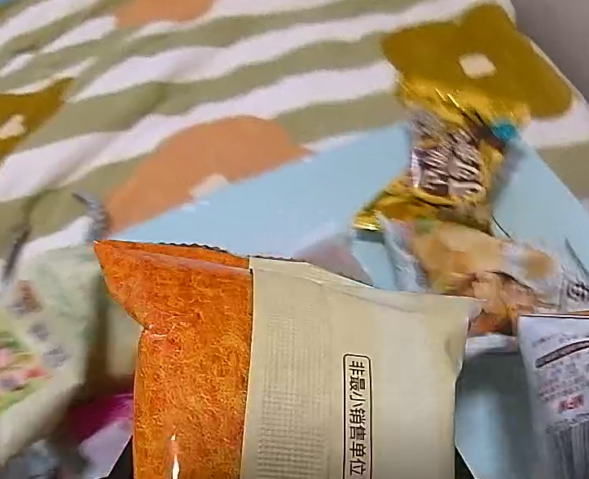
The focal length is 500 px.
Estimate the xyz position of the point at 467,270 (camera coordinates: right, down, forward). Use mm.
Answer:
(80, 13, 220)

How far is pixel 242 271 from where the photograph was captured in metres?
0.104

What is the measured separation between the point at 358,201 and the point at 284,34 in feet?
1.709

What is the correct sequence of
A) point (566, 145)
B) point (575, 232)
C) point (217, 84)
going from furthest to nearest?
point (217, 84), point (566, 145), point (575, 232)

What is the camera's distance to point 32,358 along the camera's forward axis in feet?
0.677

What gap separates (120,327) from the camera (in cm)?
22.0

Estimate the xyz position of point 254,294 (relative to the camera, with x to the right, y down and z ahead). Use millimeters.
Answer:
(-8, 11, 100)

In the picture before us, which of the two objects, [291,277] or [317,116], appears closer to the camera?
[291,277]

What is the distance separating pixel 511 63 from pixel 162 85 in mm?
515

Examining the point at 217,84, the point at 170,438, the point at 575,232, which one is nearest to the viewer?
the point at 170,438

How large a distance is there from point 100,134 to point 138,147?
62 millimetres

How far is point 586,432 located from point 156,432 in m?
0.114

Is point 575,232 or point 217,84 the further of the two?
point 217,84

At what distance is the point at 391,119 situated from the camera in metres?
0.624

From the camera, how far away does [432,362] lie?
0.328 ft

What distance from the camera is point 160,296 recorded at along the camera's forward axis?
0.098m

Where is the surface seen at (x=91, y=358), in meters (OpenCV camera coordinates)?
(-0.096, 0.054, 0.214)

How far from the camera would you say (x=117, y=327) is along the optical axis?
220 mm

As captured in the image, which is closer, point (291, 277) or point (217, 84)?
point (291, 277)

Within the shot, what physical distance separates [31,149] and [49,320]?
1.615ft

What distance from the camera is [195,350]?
0.301ft

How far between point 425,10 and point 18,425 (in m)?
0.815

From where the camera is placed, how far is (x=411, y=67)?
0.682 meters
